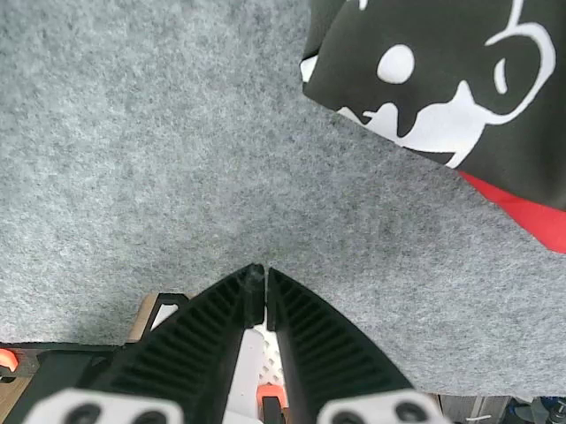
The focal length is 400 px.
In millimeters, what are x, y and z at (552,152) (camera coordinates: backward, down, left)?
(-131, -18, -89)

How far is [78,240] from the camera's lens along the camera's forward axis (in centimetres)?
22.7

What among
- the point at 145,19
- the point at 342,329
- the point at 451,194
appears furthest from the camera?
the point at 451,194

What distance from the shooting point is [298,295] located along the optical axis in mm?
116

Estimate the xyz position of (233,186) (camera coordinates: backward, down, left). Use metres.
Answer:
(-0.196, -0.011, 0.023)

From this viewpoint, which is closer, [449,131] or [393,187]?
[449,131]

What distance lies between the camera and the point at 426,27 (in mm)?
112

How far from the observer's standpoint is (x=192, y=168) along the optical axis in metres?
0.192

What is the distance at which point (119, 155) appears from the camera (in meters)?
0.193

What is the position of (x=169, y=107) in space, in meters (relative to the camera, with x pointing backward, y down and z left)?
(-0.176, -0.045, 0.049)

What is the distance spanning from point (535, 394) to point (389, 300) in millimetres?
132

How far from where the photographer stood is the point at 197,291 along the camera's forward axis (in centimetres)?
23.8

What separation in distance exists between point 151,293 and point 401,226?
5.99 inches

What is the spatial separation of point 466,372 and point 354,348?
0.674 feet

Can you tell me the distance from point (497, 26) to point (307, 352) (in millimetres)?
103

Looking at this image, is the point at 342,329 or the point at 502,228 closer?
the point at 342,329

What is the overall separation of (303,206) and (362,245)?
0.125 feet

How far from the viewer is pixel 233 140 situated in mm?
182

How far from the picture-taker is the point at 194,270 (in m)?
0.229

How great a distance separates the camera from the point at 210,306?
10.8 centimetres

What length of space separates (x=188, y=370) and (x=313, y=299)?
0.040m

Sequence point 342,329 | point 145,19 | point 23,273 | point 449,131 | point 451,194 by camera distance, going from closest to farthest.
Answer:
point 342,329 < point 449,131 < point 145,19 < point 451,194 < point 23,273

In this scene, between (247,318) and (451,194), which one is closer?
(247,318)
